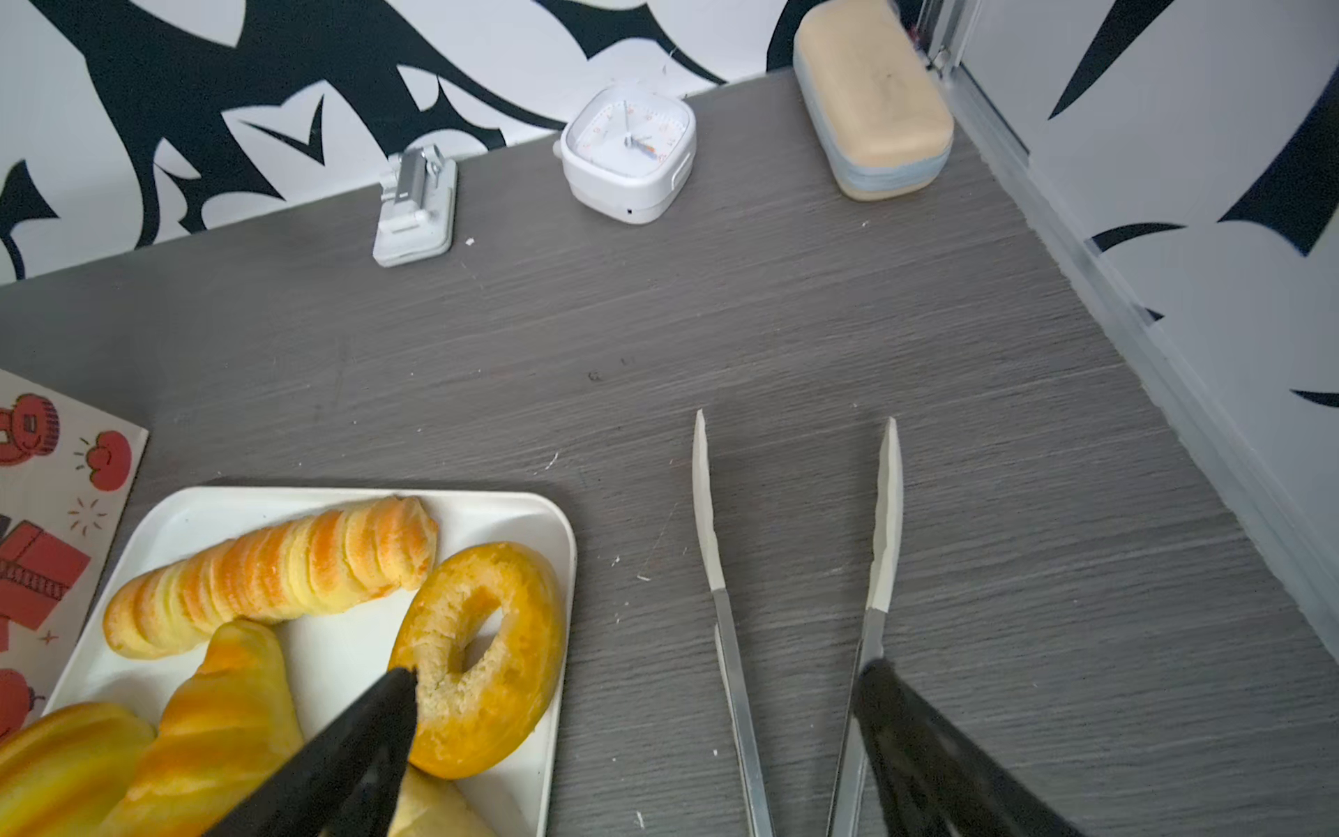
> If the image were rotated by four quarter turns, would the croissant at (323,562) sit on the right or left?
left
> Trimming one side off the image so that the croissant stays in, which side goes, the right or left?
right
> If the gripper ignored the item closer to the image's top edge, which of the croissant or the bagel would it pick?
the bagel
